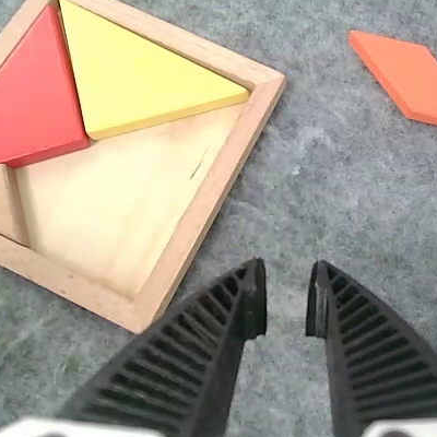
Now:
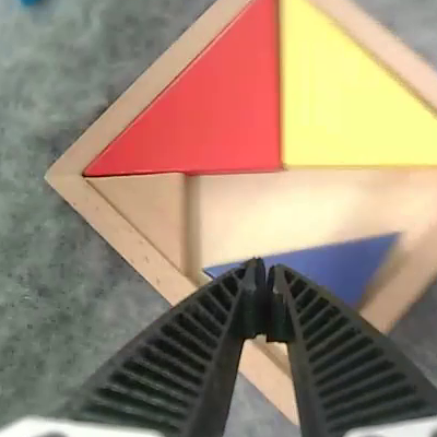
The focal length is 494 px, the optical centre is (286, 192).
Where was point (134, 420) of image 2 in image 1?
on the gripper
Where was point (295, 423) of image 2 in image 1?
hidden
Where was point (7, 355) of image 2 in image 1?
out of view
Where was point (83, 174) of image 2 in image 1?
out of view
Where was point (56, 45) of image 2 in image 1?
out of view
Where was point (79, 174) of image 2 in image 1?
out of view
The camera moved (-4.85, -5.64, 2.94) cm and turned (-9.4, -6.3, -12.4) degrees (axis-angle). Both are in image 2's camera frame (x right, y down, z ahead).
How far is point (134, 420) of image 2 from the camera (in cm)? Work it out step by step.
In image 1: it moves with the camera, so can't triangulate
Depth by eye ~ 8.0 cm
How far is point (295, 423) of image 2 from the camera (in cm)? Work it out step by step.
In image 1: hidden, so can't triangulate
Depth by eye ~ 16.9 cm
